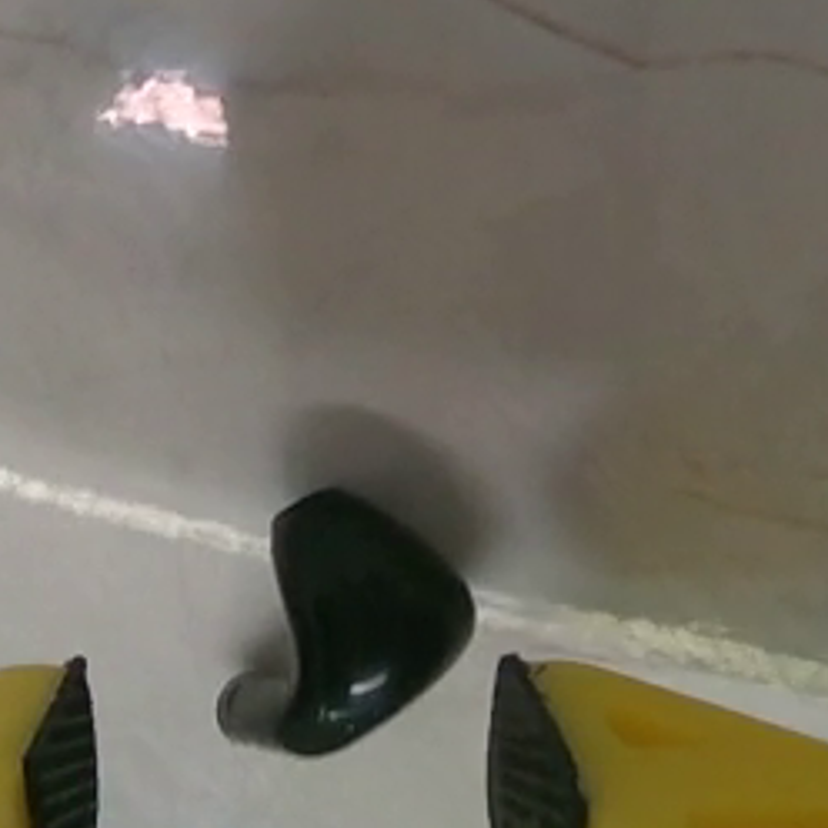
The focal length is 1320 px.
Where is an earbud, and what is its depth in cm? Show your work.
Location: (362, 626)
Endpoints: (317, 756), (391, 517)
Size in pixels = √((391 − 317)² + (756 − 517)²) = 250 px
Actual size ≈ 1.9 cm
Depth = focal length × actual size ÷ size in pixels = 1320 × 1.9 ÷ 250 = 10.0 cm
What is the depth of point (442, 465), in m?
0.096
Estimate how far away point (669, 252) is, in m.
0.082
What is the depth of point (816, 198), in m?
0.077
